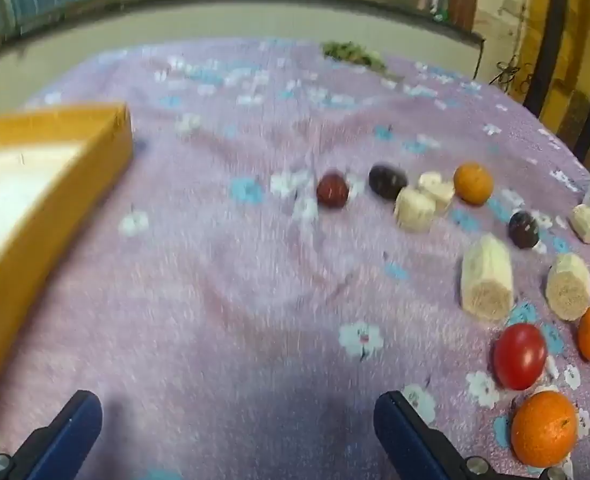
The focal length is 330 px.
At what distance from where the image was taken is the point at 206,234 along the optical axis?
6.71 inches

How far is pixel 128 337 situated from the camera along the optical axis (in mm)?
123

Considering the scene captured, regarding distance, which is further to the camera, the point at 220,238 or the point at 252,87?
the point at 252,87

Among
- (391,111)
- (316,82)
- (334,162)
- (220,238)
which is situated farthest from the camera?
(316,82)

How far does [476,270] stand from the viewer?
0.488ft

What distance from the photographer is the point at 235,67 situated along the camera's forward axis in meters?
0.41

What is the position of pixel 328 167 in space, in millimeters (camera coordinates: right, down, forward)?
(25, -51, 228)

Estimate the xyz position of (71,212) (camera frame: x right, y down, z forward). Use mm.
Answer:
(-122, -20, 153)

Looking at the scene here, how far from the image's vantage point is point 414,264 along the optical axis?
0.568 feet

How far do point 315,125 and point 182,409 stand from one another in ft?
0.79

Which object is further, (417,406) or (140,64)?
(140,64)

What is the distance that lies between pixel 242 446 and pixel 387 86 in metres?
0.45

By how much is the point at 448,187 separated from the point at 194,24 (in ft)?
3.90

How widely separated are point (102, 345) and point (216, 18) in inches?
49.18

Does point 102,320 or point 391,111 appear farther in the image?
point 391,111

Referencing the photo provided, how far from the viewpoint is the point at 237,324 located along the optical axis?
134mm

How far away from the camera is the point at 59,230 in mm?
143

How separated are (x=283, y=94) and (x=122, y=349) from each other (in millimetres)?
301

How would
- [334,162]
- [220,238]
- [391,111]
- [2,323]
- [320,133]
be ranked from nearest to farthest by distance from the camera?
[2,323] < [220,238] < [334,162] < [320,133] < [391,111]

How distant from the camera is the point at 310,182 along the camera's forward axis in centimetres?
21.1

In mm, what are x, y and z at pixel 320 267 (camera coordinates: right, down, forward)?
(12, 13, 162)

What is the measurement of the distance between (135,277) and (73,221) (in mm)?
57

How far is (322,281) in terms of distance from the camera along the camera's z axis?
156 mm
